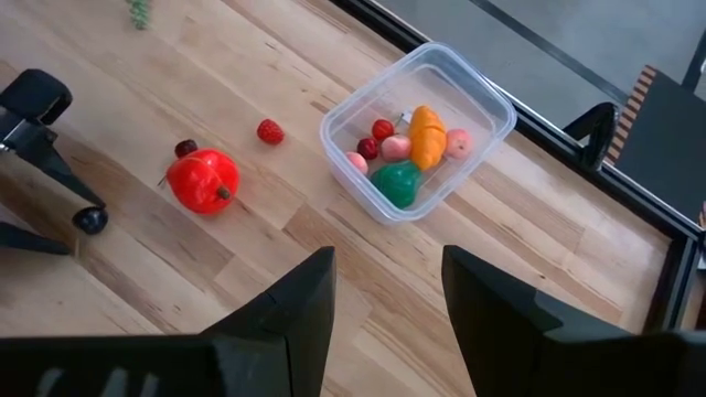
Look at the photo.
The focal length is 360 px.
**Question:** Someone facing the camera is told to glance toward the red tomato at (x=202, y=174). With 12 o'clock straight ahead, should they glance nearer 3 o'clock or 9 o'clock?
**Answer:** 3 o'clock.

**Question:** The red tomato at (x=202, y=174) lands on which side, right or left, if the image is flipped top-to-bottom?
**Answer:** Left.

